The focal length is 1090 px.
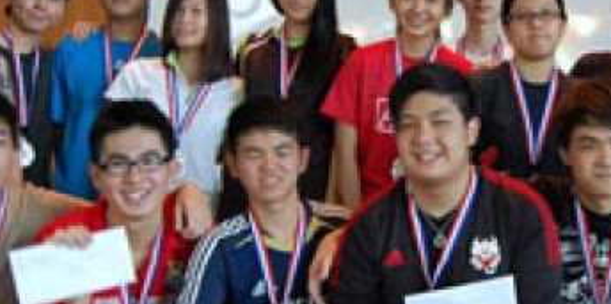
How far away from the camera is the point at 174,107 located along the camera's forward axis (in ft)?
11.4

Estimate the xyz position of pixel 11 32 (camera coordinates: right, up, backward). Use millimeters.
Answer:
(-939, 381, -3765)

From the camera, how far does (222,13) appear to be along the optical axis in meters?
3.56

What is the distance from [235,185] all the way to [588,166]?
1.20 m

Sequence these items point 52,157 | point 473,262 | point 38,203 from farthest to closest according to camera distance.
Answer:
point 52,157
point 38,203
point 473,262

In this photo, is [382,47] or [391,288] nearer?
[391,288]

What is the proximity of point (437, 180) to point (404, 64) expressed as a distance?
880 mm

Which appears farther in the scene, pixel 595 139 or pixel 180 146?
pixel 180 146

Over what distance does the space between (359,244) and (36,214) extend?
94 centimetres

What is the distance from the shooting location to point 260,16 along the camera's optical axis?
6630mm

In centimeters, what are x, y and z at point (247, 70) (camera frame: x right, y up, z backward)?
(-18, 26, -359)

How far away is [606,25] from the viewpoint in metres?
6.43

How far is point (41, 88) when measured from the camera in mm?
3754

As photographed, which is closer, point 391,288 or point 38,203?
point 391,288

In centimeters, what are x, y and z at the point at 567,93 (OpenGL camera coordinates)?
(73, 17, -299)

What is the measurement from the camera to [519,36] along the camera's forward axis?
319cm

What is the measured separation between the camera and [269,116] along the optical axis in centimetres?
281

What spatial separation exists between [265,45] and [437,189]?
1238 millimetres

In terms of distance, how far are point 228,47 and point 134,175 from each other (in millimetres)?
838

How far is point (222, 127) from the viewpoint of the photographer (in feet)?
11.3

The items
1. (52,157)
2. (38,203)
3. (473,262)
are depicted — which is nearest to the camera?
(473,262)

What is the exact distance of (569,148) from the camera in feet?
8.87

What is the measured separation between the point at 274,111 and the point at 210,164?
26.5 inches
